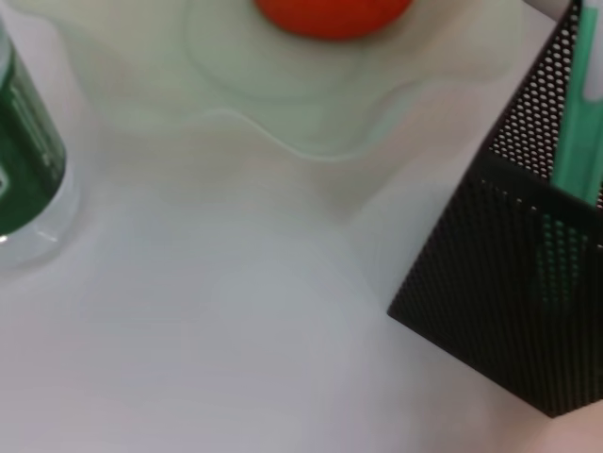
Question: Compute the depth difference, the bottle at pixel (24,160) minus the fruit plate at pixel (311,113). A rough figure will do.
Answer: -84 millimetres

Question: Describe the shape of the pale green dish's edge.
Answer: Wavy, scalloped

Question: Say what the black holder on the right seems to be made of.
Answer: Metal mesh

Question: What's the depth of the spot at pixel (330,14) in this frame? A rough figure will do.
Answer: 254 millimetres

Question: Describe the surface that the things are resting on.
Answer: A plain white surface

